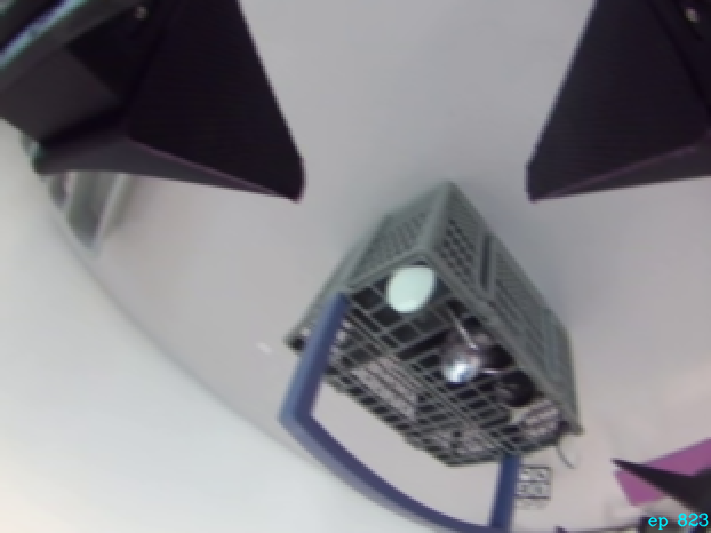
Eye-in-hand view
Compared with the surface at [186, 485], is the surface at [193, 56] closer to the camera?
yes
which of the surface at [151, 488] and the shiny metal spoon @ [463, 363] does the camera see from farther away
the surface at [151, 488]
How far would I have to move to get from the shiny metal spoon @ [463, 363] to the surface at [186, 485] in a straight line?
62.9 cm
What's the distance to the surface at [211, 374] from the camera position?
63.2 cm
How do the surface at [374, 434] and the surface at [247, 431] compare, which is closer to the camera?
the surface at [374, 434]
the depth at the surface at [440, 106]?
25.6 cm
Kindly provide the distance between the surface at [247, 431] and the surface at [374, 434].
29.9 cm
